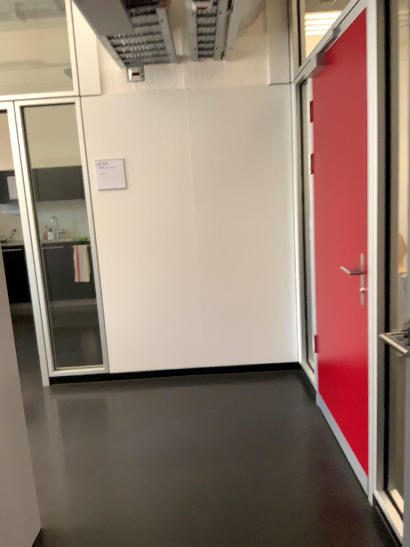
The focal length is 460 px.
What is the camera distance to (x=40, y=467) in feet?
8.22

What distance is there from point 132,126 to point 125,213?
2.06 ft

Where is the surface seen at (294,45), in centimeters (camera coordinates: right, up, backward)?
(61, 156, -315)

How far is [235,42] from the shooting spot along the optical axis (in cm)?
320

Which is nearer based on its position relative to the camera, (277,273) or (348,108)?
(348,108)

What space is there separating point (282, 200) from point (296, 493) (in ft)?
6.61

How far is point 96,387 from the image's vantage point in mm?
3525

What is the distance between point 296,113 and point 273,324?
1.57 metres

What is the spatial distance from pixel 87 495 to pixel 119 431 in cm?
60

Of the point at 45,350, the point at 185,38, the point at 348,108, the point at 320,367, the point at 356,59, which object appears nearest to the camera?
the point at 356,59

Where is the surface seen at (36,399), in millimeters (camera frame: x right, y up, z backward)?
(-1247, -939, -3373)

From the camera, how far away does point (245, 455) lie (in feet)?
8.15

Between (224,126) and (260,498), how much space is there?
2.41m

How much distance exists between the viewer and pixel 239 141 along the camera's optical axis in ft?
10.9

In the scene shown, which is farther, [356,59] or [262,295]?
[262,295]

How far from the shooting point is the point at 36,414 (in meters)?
3.14

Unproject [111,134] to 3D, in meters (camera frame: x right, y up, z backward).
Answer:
(-0.68, 0.99, -3.30)

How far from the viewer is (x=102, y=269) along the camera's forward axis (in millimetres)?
3455

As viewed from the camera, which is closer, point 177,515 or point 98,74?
point 177,515

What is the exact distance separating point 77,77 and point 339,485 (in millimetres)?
3028

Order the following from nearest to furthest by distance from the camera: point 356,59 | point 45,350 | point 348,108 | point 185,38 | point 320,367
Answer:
point 356,59 < point 348,108 < point 320,367 < point 185,38 < point 45,350

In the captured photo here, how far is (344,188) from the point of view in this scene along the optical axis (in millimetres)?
2168

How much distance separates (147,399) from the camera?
10.6 feet
